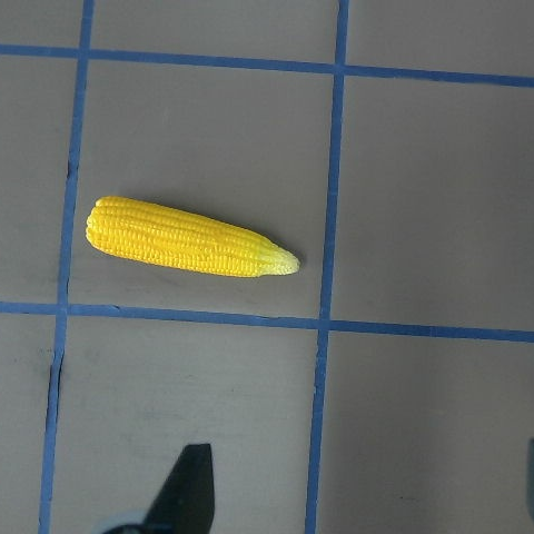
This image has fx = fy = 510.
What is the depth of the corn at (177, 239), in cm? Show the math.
Physical size ≈ 18.3 cm
Endpoints: (87, 219), (299, 266)
Size in the image = sqrt((299 - 87)^2 + (266 - 219)^2) = 217 px
Depth = focal length * physical size / size in the image = 510 * 18.3 / 217 = 43.0 cm
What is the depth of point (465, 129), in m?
0.482
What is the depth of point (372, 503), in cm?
46.7
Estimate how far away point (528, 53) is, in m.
0.485
